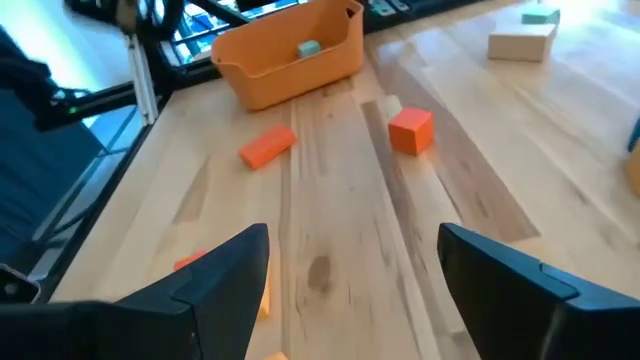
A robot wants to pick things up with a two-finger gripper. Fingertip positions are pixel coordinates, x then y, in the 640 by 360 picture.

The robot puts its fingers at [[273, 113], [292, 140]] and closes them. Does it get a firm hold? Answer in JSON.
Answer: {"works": false, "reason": "finger_hits_object"}

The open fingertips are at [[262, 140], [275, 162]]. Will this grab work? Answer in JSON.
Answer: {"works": true}

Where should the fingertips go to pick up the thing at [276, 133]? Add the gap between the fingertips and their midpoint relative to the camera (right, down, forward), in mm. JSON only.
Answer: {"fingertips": [[241, 168], [297, 133]], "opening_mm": 76, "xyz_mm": [-63, -34, 365]}

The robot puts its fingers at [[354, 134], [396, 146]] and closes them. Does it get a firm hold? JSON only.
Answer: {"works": false, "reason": "finger_hits_object"}

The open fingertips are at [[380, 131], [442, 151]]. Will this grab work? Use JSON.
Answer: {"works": true}

